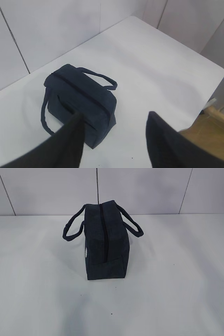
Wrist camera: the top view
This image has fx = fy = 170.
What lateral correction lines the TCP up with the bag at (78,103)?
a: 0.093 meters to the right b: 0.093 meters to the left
b

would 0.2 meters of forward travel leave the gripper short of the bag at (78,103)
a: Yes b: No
a

